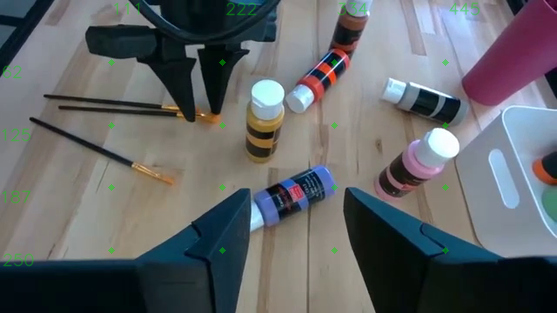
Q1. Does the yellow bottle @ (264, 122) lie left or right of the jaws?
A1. Left.

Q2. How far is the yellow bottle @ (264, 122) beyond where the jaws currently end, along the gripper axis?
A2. Approximately 5.6 inches.

